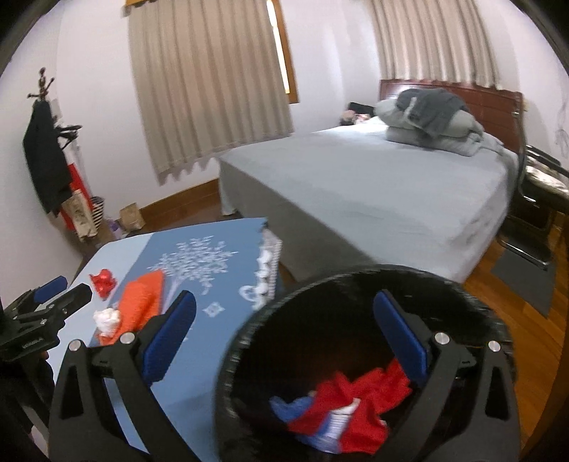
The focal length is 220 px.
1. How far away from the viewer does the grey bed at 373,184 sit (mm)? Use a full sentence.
The range from the camera to the grey bed at 373,184 is 670 mm.
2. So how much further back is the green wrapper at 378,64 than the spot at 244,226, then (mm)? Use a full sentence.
This photo doesn't show any green wrapper.
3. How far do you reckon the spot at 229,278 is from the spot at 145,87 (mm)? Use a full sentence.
The real-world distance between the spot at 229,278 and the spot at 145,87 is approximately 2125 mm.
